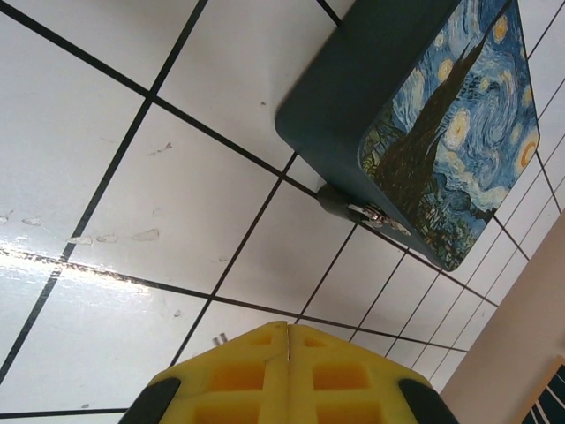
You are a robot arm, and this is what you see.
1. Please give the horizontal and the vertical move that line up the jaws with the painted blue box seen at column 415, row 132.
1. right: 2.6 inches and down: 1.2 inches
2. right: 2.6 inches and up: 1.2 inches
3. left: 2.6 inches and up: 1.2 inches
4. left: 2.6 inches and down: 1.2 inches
2. right: 2.6 inches and up: 1.2 inches
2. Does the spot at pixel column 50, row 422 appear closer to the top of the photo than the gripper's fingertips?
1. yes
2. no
2. no
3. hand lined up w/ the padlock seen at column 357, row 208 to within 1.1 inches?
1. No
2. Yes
1. No
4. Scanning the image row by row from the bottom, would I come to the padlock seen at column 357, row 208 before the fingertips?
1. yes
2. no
2. no
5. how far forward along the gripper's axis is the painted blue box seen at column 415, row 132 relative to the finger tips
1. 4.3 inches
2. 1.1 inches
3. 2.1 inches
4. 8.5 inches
1. 4.3 inches
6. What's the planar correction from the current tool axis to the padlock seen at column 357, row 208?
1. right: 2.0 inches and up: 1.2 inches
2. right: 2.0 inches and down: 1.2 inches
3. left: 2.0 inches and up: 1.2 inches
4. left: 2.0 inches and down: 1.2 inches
2. right: 2.0 inches and down: 1.2 inches
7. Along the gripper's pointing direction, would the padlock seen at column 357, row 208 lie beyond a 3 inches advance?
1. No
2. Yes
2. Yes
